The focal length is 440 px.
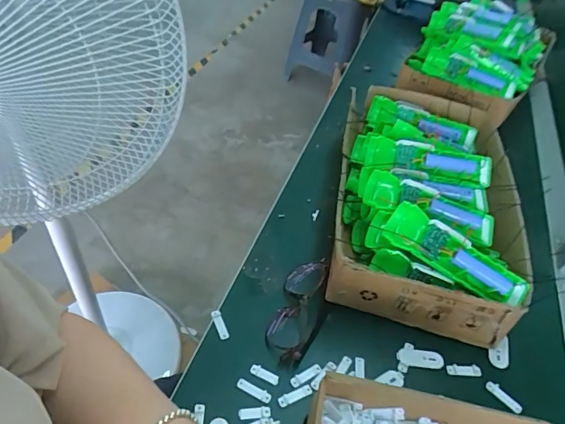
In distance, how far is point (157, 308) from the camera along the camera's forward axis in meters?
1.228

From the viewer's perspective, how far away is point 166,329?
3.984 feet

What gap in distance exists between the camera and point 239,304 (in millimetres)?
518

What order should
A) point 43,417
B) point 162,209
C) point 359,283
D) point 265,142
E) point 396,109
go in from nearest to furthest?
1. point 43,417
2. point 359,283
3. point 396,109
4. point 162,209
5. point 265,142

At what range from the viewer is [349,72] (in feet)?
3.173

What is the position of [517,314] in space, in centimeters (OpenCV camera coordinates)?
(24.3, 10.6, 46.6)

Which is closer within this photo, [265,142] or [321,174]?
[321,174]

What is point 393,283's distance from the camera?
47.1 cm

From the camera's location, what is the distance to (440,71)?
80.0 cm

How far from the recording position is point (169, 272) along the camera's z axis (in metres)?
1.402

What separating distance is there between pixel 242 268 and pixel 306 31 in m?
2.028

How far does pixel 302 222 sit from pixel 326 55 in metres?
1.869

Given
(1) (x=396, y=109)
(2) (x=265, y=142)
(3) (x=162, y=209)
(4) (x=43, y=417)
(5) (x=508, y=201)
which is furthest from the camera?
(2) (x=265, y=142)

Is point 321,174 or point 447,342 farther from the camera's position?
point 321,174

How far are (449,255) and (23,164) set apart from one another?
1.651 ft

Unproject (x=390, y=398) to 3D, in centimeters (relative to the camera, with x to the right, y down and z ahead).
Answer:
(9.8, 17.0, 40.2)

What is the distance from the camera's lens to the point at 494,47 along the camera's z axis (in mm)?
801

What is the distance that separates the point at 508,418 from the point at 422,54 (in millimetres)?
682

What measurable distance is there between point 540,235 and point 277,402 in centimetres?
51.0

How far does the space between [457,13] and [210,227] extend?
99.6cm

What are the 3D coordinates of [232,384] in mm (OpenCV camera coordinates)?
(-52, 180, 454)

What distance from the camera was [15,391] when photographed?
0.804 ft
